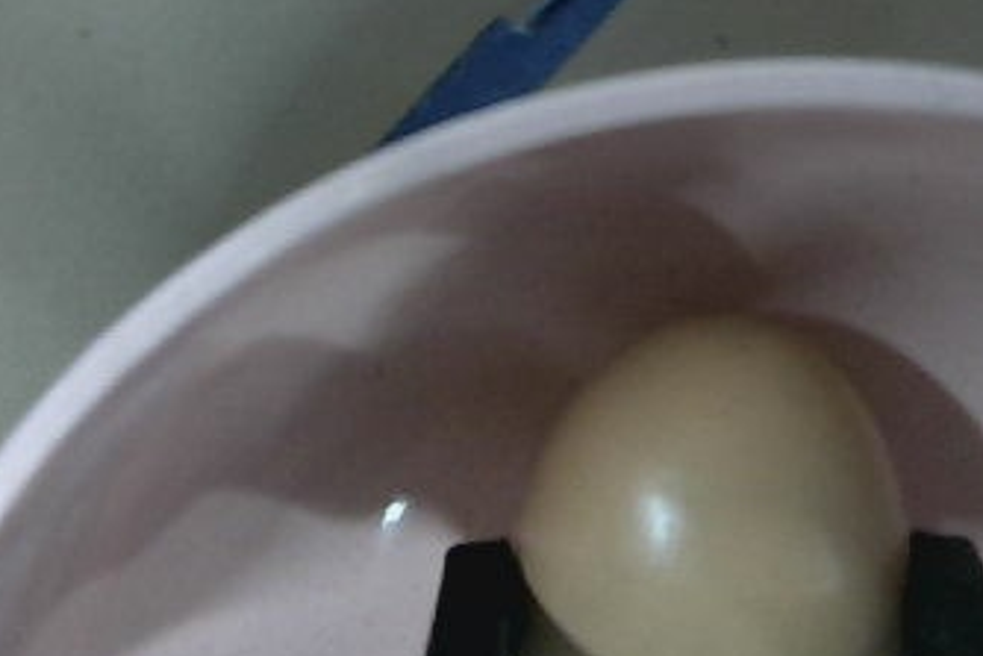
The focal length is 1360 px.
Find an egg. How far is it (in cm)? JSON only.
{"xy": [713, 528], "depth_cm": 14.3}
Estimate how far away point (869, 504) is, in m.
0.147
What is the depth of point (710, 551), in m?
0.142
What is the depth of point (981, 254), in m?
0.169
